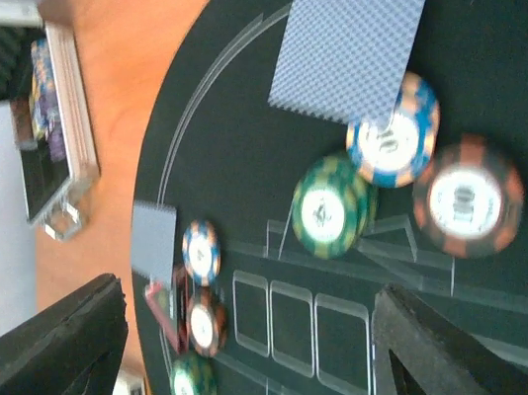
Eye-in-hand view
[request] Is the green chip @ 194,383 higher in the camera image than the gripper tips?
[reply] no
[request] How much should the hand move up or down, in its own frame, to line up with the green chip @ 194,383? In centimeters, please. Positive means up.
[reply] -19.7
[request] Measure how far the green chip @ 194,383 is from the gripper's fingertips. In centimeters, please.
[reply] 23.1
